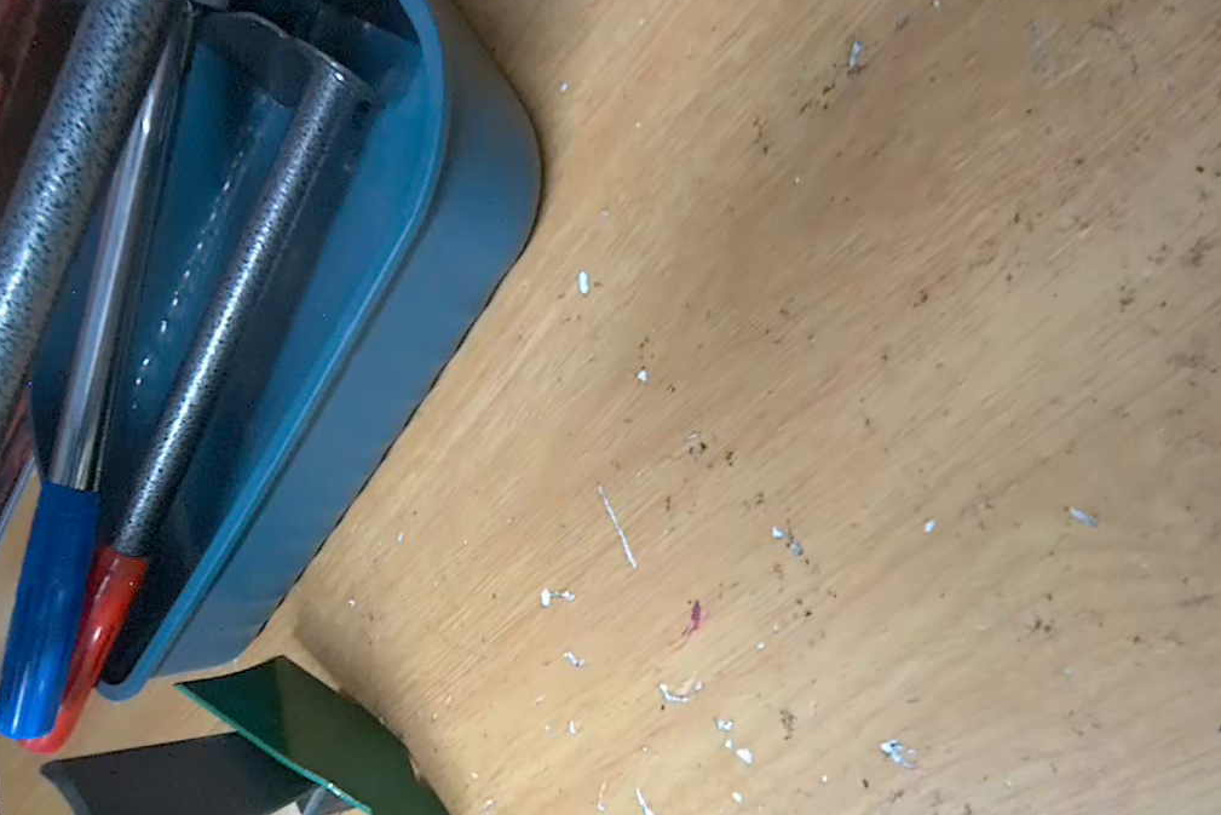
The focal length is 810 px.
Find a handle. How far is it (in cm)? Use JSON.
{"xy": [52, 583], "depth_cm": 37.2}
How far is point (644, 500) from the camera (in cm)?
28.5
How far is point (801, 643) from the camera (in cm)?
24.5
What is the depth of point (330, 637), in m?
0.410
